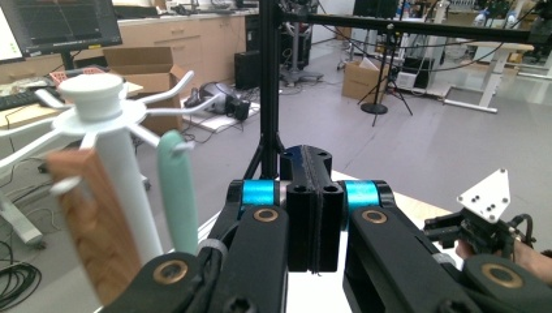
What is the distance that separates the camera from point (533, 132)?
2513 mm

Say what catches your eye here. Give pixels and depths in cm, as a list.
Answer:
- wooden handle [90, 215]: 10.7 cm

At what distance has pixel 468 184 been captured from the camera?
1.837 m

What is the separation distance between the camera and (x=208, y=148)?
7.208ft

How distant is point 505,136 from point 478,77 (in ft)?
5.113

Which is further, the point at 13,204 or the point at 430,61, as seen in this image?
the point at 430,61

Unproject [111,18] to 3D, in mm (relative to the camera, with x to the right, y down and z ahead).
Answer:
(-943, -784, 1603)

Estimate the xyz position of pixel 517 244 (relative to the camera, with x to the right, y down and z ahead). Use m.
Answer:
(0.332, 0.121, 0.385)

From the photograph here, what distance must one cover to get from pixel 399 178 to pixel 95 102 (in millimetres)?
1989

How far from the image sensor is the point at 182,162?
0.123 m

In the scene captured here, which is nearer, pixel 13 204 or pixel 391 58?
pixel 13 204

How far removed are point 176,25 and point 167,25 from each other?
9.7cm

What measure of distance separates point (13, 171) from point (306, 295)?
2256 millimetres

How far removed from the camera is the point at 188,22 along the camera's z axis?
107.61 inches

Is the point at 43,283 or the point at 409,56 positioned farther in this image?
the point at 409,56

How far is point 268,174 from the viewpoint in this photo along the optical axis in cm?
175.3

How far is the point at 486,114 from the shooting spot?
284.6cm

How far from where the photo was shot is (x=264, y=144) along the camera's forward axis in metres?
1.650
